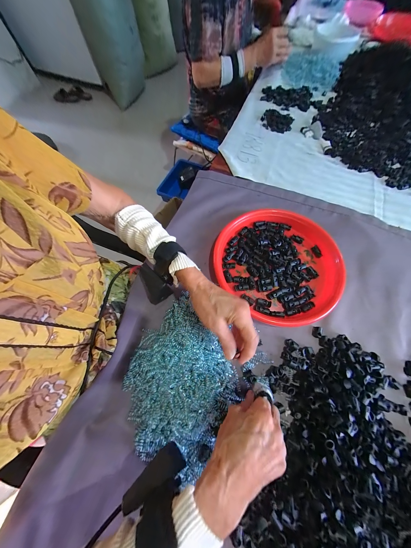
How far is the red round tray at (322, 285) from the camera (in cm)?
37.5
